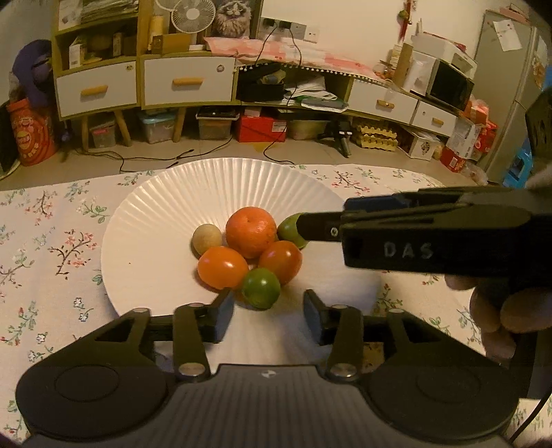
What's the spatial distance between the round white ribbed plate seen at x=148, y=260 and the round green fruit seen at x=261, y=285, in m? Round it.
~0.08 m
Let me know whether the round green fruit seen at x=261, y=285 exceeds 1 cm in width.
yep
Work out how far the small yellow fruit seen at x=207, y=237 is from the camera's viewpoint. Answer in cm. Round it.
~19 cm
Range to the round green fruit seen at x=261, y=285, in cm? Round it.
~16 cm
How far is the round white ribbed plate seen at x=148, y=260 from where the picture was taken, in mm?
~173 mm
